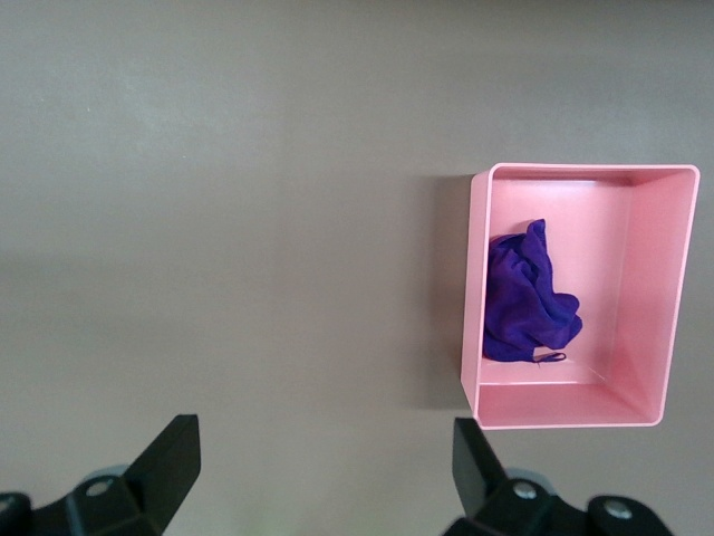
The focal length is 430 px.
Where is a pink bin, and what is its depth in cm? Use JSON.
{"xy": [618, 220], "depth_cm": 58.7}
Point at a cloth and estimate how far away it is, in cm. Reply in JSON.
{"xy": [529, 317], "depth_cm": 55.1}
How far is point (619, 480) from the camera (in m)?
0.667
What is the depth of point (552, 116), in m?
0.560
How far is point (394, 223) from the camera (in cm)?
58.0
